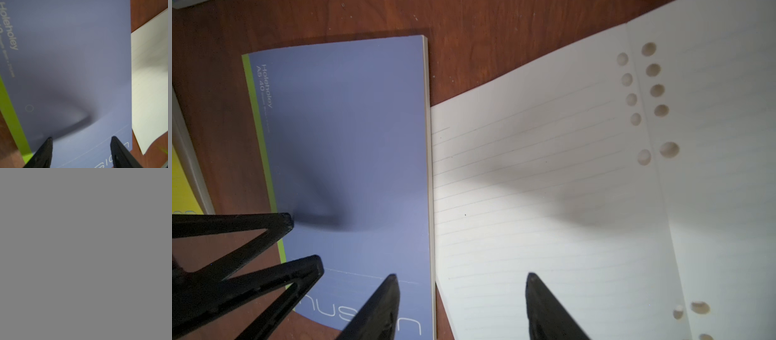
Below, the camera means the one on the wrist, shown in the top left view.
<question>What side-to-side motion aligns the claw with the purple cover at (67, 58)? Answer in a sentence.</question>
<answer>In the left-right direction, the purple cover at (67, 58) is displaced from the claw by 1.6 centimetres to the left.</answer>
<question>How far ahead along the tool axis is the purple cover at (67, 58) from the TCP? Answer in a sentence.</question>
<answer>The along-axis distance from the fingertips to the purple cover at (67, 58) works out to 3.4 centimetres.</answer>
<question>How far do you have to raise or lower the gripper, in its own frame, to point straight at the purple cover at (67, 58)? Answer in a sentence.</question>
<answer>In the gripper frame, the purple cover at (67, 58)'s up/down displacement from the approach line is 6.8 centimetres up.</answer>
